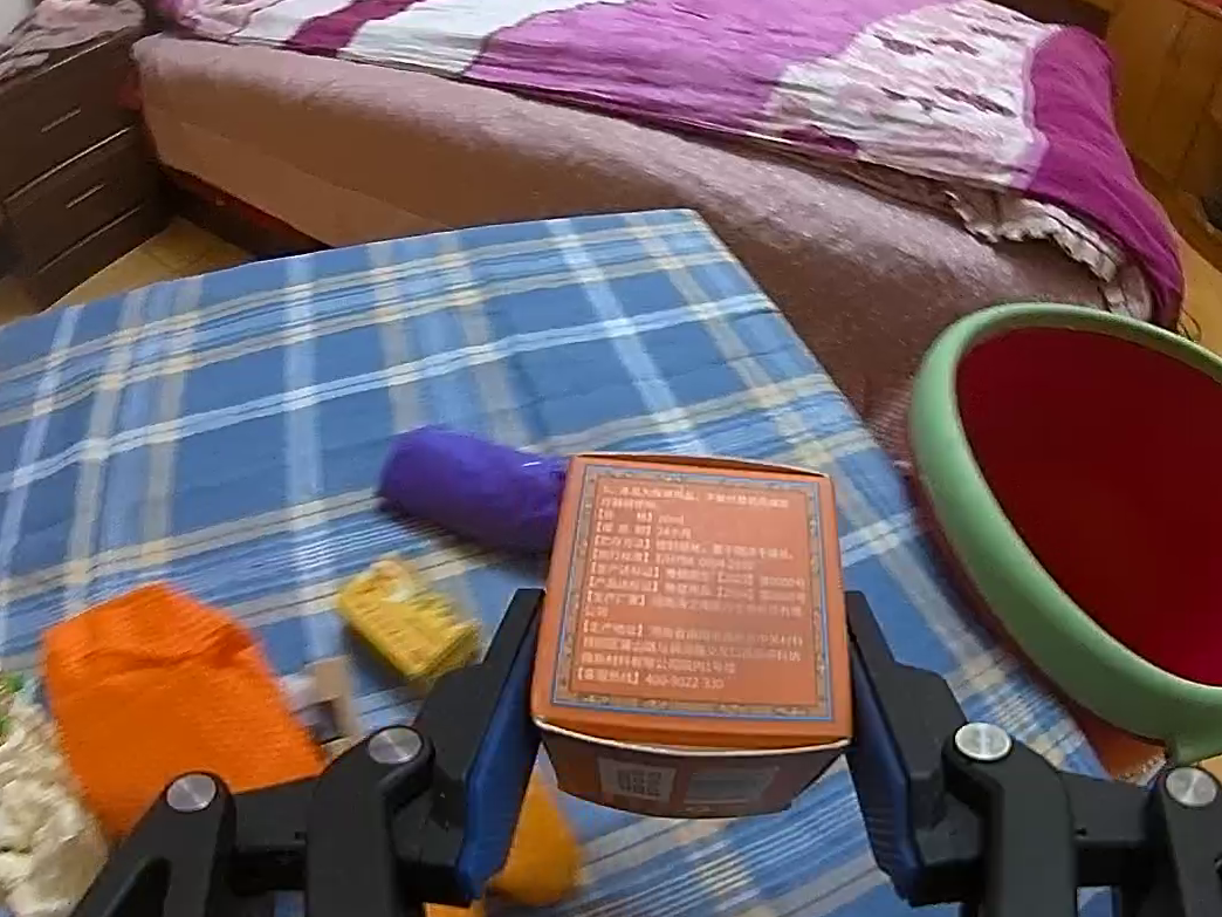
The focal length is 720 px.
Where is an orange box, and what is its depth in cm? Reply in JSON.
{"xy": [691, 676], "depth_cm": 9.4}
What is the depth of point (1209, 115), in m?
1.899
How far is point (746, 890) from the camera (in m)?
0.170
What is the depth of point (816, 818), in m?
0.188
